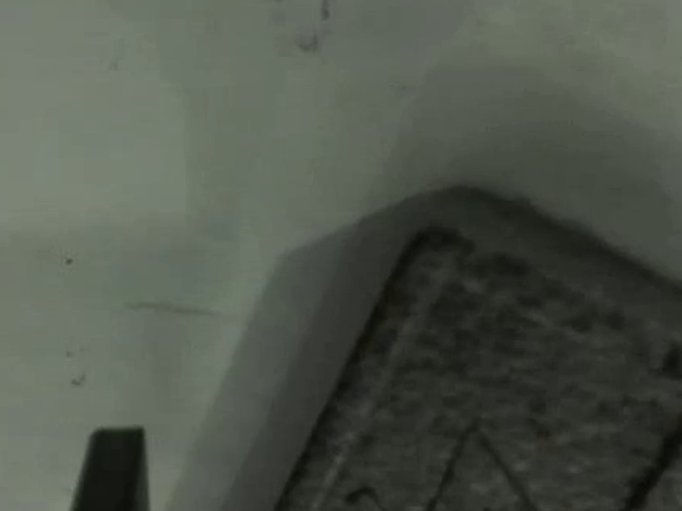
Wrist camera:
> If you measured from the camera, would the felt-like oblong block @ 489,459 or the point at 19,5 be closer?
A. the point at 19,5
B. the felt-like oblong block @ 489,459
B
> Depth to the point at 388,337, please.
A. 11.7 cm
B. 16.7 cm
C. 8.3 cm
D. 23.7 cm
B
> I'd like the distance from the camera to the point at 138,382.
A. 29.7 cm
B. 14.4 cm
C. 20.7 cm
C
